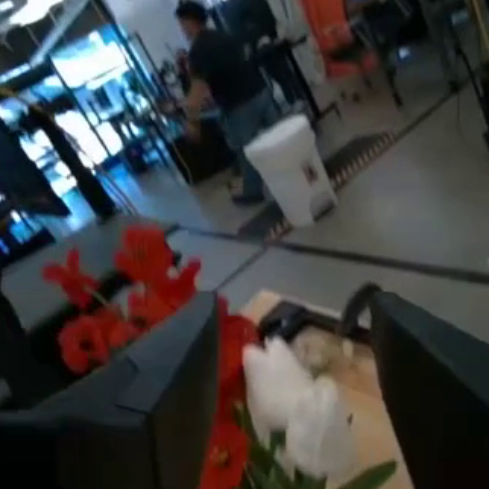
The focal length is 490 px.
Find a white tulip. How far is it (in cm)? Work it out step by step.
Location: (321, 450)
Edges: (288, 433), (348, 422)
Span in the image = sqrt((348 - 288)^2 + (433 - 422)^2) = 61 px
Real span ≈ 2.7 cm
Depth = focal length * real span / span in the image = 490 * 2.7 / 61 = 21.7 cm
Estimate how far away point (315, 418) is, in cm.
21.3
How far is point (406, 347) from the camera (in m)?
0.09
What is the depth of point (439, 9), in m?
3.58
